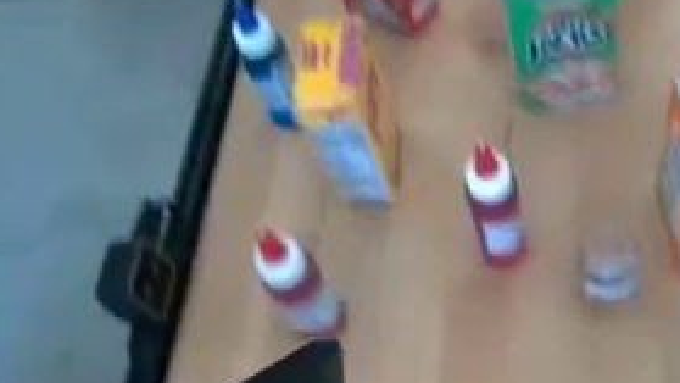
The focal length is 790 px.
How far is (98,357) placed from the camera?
5.284 feet

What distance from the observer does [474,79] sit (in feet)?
2.105

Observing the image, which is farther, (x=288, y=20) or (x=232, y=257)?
(x=288, y=20)

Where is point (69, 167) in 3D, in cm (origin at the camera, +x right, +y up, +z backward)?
(-58.8, 4.9, -191.2)

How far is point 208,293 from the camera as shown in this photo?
59.6 cm

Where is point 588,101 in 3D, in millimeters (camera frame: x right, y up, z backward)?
(192, 71, -597)

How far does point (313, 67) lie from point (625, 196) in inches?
9.21

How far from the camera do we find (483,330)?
0.518 meters

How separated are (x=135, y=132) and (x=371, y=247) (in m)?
1.430

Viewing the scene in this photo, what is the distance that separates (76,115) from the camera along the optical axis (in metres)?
1.995

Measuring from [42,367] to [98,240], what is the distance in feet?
0.926

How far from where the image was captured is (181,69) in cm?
199.1

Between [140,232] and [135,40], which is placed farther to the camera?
[135,40]

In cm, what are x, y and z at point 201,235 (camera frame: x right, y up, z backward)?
(-10.1, -3.4, -62.7)

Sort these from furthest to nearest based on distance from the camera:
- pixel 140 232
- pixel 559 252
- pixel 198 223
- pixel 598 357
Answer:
pixel 198 223
pixel 140 232
pixel 559 252
pixel 598 357

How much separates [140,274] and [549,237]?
27.9 centimetres

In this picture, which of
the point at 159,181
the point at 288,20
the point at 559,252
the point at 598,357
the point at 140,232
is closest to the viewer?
the point at 598,357

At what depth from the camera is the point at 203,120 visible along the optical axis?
0.689m

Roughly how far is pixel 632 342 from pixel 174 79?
5.375 ft

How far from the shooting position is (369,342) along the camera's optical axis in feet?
1.764

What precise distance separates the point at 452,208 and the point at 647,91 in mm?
179

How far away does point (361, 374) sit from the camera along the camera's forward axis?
0.526m

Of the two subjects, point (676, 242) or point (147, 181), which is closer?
point (676, 242)
